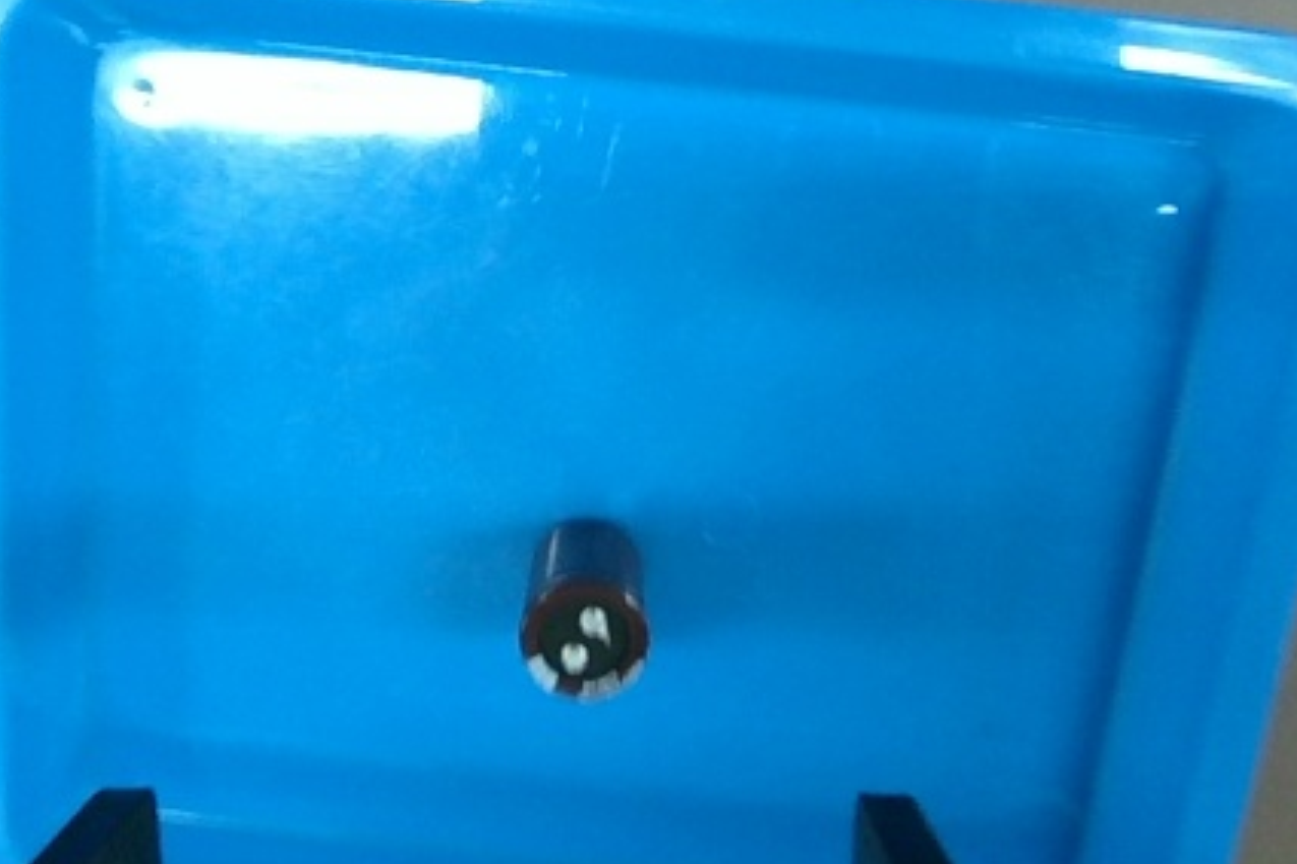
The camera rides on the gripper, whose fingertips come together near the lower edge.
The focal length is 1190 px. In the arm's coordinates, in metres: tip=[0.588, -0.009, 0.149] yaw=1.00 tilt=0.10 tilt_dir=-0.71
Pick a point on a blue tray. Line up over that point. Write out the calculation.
Blue tray: pixel (370, 261)
Going straight down, the gripper lands at: (542, 593)
Gap right in the picture: about -0.044 m
Gap up in the picture: about 0.075 m
Picture right, in the arm's axes = (cos(yaw), sin(yaw)) = (cos(1.00), sin(1.00)) = (0.540, 0.841)
Picture up, in the arm's axes = (-sin(yaw), cos(yaw)) = (-0.841, 0.540)
Move = gap right * picture right + gap up * picture up = -0.044 * (0.540, 0.841) + 0.075 * (-0.841, 0.540) = (-0.087, 0.003) m
New position = tip + move = (0.588, -0.009) + (-0.087, 0.003) = (0.501, -0.006) m
Distance to move = sqrt((-0.087)^2 + 0.003^2) = 0.087 m
Lined up already (within 0.02 m)? 0.087 >= 0.02, so no
